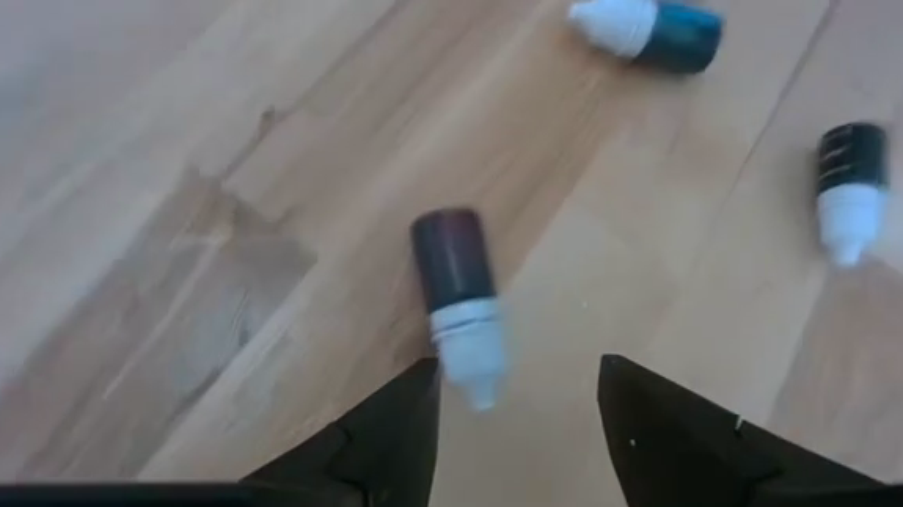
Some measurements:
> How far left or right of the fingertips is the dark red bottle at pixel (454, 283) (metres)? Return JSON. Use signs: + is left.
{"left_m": 0.016}
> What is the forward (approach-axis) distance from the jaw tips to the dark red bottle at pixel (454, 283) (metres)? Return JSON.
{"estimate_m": 0.022}
